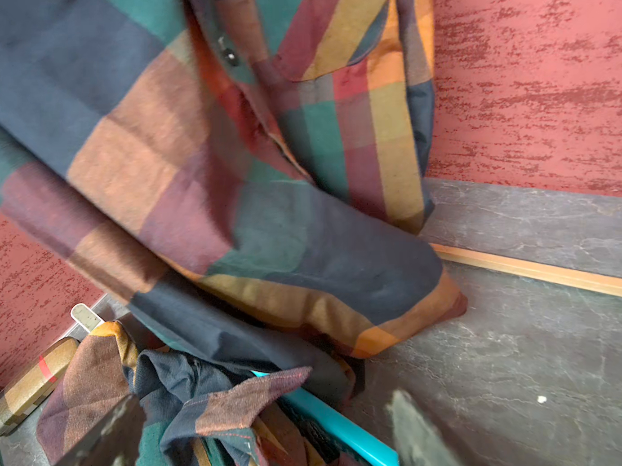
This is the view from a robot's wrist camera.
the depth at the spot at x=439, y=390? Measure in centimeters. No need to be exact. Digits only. 33
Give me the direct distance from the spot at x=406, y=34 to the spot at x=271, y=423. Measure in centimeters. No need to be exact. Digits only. 29
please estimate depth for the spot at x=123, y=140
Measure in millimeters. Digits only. 155
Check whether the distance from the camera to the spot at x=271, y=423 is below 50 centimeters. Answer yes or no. yes
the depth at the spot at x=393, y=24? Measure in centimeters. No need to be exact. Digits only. 23
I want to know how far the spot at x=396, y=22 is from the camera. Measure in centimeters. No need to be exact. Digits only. 23
